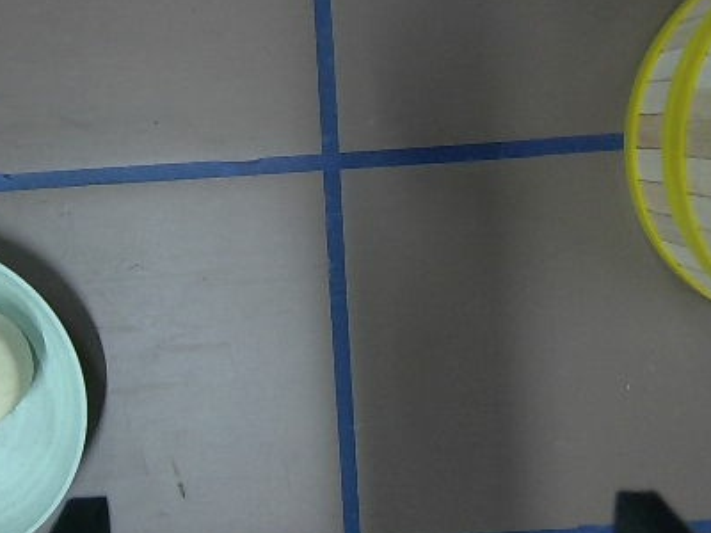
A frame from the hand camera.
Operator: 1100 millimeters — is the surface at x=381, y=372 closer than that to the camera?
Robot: Yes
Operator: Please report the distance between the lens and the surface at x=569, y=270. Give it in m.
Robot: 0.495 meters
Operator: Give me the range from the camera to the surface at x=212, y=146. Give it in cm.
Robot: 47.1 centimeters
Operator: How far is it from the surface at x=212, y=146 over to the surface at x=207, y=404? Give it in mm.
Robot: 156 millimeters
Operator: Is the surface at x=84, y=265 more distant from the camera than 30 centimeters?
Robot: Yes
